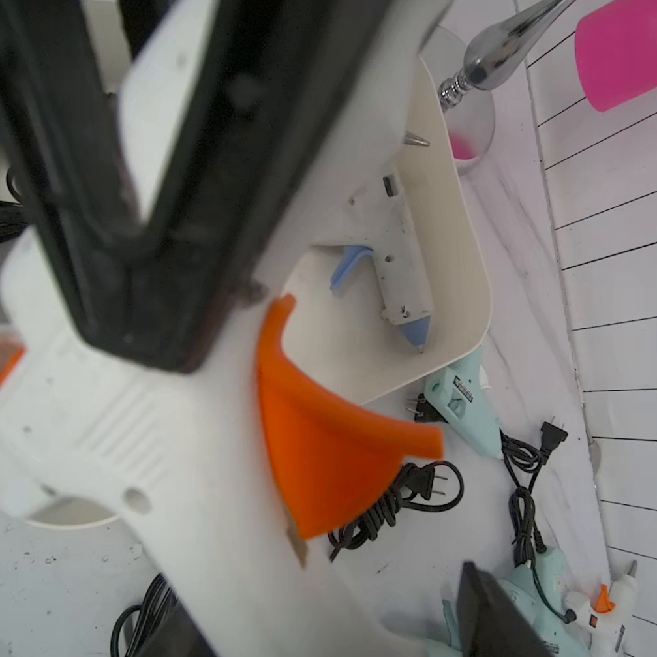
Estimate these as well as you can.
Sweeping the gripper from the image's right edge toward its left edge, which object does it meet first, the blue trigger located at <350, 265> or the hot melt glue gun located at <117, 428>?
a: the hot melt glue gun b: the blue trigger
b
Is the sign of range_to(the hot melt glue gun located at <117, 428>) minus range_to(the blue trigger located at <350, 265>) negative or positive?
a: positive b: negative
b
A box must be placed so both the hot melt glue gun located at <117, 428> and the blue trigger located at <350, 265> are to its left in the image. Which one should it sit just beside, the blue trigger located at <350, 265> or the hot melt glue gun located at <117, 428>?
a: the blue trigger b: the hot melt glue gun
a
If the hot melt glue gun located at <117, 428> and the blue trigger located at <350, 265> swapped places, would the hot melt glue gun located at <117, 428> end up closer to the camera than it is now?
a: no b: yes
a
